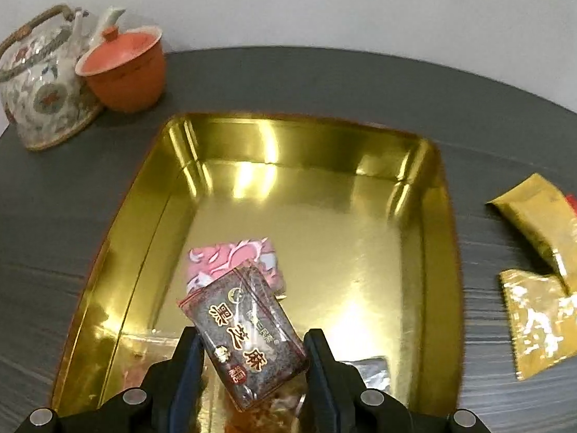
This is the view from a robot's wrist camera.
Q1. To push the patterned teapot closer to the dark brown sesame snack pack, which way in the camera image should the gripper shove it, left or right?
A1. right

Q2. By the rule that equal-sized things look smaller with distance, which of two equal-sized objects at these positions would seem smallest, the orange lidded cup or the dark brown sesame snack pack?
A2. the orange lidded cup

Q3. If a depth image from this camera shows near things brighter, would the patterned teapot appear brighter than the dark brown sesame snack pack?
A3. no

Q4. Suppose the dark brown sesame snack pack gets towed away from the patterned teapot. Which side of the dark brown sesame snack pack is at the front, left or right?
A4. right

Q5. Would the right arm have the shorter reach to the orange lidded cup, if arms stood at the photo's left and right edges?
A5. no

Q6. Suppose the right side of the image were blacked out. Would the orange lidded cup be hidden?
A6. no

